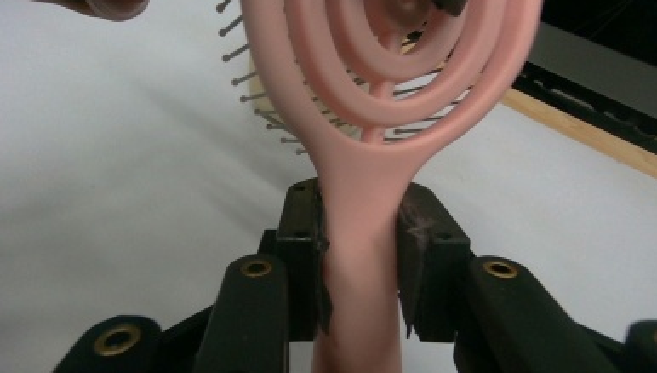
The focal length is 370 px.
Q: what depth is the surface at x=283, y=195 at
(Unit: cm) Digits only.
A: 22.2
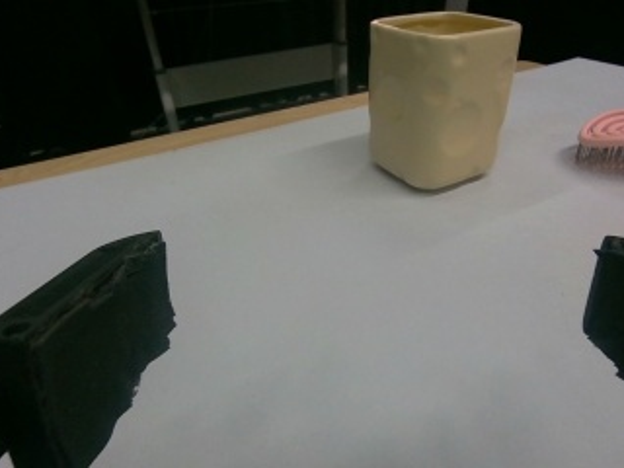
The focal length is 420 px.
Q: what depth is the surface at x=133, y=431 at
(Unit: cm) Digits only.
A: 17.8
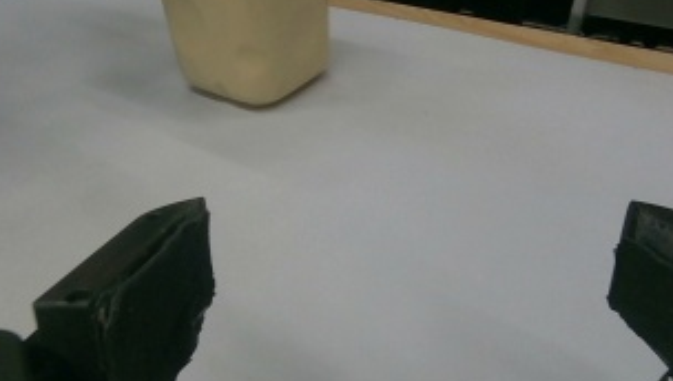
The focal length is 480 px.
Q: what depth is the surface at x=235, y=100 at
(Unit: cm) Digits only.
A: 31.1
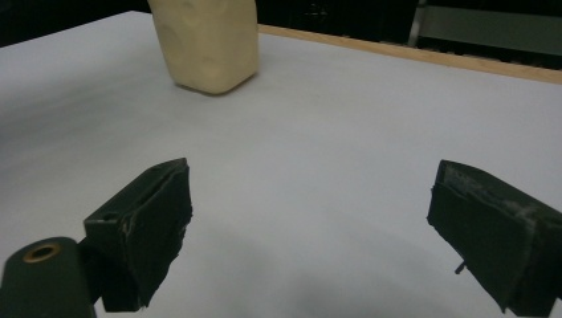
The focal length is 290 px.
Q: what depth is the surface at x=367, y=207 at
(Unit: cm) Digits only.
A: 18.6
